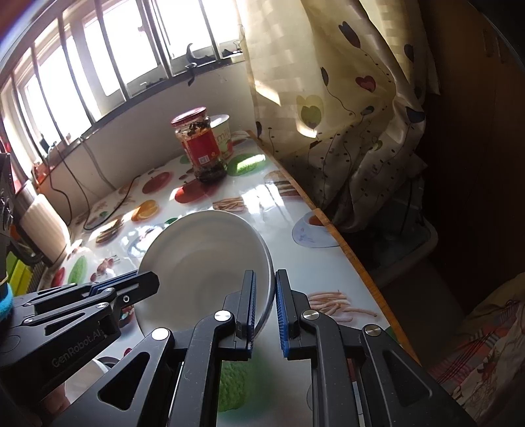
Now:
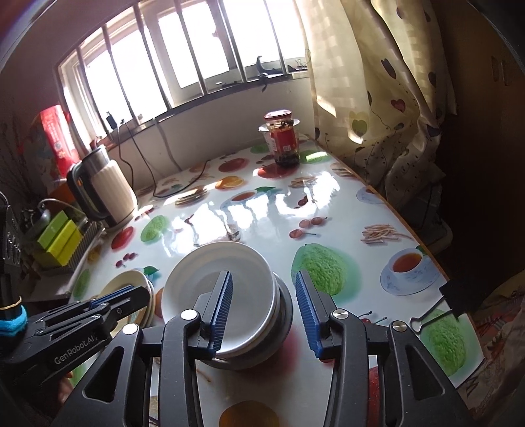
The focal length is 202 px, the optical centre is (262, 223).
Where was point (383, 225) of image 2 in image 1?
[330, 294]
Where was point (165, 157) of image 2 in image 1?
[96, 177]
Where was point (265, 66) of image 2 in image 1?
[196, 54]
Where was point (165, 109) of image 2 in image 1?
[89, 125]
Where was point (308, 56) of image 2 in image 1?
[241, 33]
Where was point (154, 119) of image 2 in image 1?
[81, 137]
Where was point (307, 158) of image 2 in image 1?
[238, 166]
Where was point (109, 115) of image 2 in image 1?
[42, 138]
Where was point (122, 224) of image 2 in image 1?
[58, 263]
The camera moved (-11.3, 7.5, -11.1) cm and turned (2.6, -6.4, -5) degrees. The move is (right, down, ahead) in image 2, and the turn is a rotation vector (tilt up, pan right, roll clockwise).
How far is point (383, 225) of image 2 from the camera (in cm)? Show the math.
Same point in image 1: (330, 294)
Lens distortion: too large to triangulate
Estimated depth ≈ 27.4 cm
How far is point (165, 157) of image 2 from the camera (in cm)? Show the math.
Same point in image 1: (96, 177)
Lens distortion: too large to triangulate
Estimated depth ≈ 66.4 cm
